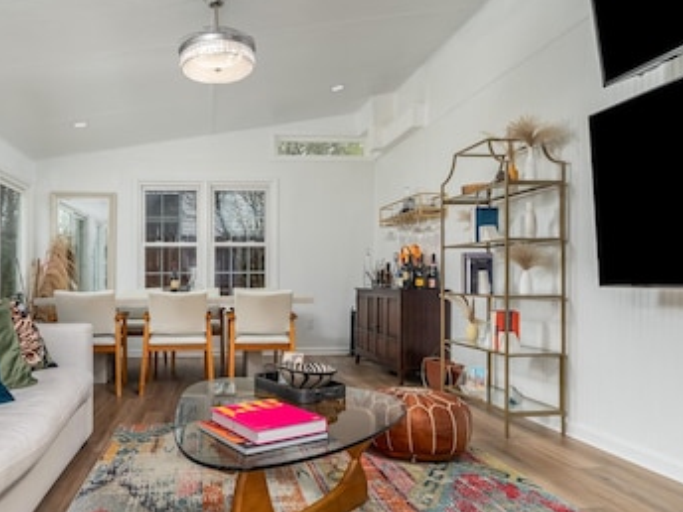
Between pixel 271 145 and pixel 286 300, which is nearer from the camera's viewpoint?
pixel 286 300

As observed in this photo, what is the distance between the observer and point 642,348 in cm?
312

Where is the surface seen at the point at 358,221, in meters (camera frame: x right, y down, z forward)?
(0.14, -0.42, 7.01)

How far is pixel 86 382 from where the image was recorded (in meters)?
2.72

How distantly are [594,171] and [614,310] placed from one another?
2.50 feet

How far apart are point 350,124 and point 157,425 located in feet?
15.6

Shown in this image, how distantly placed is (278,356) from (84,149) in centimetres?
335

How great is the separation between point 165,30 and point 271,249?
3516 millimetres

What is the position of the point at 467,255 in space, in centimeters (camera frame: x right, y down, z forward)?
(93, 0, 464)

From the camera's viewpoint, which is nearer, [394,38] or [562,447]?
[562,447]

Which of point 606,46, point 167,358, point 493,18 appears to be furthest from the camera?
point 167,358

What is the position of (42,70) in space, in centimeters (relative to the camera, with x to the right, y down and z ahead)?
(-214, -133, 366)

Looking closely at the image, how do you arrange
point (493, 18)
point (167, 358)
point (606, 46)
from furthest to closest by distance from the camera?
point (167, 358) → point (493, 18) → point (606, 46)

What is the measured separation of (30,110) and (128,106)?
34.8 inches

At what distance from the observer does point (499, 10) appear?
423 centimetres

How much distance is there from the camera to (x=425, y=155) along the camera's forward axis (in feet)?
18.2

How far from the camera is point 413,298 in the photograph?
508 centimetres

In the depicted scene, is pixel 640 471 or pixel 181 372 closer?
pixel 640 471

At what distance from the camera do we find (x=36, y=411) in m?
1.93

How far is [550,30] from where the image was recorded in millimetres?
3672

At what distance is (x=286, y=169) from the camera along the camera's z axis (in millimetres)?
6836

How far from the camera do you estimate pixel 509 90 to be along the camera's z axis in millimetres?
4138

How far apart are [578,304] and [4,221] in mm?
5136
